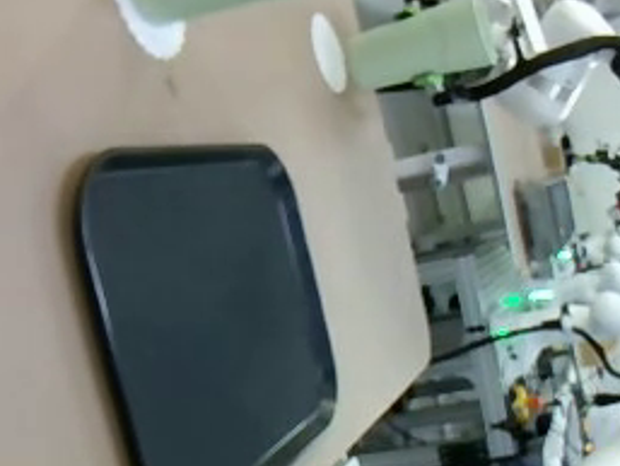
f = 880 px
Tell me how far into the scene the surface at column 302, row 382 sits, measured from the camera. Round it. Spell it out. Thirty-one inches.
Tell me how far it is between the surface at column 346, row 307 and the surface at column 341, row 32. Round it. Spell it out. Fifteen inches.
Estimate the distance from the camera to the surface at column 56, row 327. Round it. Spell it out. Nineteen inches.
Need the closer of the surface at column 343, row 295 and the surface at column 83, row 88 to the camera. The surface at column 83, row 88.
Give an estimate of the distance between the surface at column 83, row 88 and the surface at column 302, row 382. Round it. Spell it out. Fourteen inches.
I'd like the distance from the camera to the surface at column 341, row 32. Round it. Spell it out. Forty-four inches.
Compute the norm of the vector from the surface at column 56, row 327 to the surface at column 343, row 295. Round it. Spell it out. Nineteen inches.
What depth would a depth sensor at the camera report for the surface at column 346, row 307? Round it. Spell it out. Thirty-seven inches.
